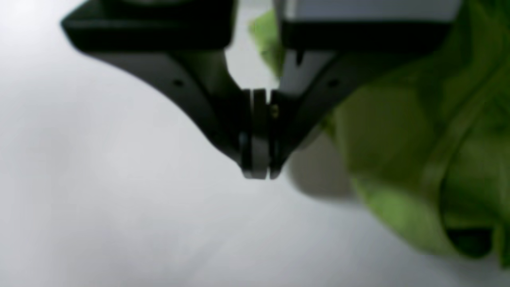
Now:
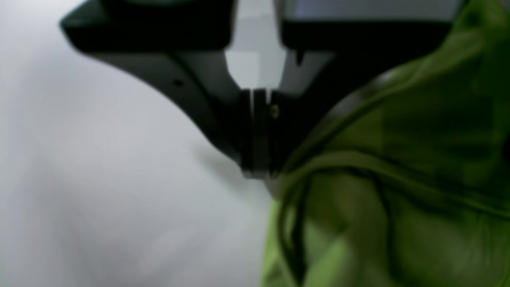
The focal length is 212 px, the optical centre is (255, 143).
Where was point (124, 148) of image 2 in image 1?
[261, 234]
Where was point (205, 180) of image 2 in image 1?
[327, 242]
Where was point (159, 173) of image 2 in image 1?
[291, 246]
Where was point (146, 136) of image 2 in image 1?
[275, 221]
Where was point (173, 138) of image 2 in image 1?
[295, 218]
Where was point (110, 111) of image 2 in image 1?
[244, 209]
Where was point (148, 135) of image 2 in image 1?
[277, 220]
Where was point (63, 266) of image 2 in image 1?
out of view
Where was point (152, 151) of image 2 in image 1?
[282, 231]
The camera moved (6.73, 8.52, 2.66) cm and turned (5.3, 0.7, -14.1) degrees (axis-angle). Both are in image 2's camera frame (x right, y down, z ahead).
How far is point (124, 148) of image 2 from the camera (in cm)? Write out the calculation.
In image 1: (261, 234)
Lens distortion: small
With the camera's turn undone = (261, 234) rotated by (-5.3, -0.7, 14.1) degrees = (233, 256)
Disparity in x = 233 − 124 = 109 px
Pixels from centre = 233 − 255 = -22 px
Depth = (focal length × move right − pixels from centre × move ahead) ÷ disparity = (212 × 6.73 − (-22) × 2.66) ÷ 109 = (1426.76 − (-58.52)) ÷ 109 = 1485.28 ÷ 109 = 13.6 cm
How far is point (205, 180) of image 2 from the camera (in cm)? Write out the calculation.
In image 1: (327, 242)
Lens distortion: small
With the camera's turn undone = (327, 242) rotated by (-5.3, -0.7, 14.1) degrees = (298, 282)
Disparity in y = 282 − 180 = 102 px
Pixels from centre = 282 − 143 = 139 px
Depth = (focal length × move down − pixels from centre × move ahead) ÷ disparity = (212 × 8.52 − 139 × 2.66) ÷ 102 = (1806.24 − 369.74) ÷ 102 = 1436.5 ÷ 102 = 14.1 cm
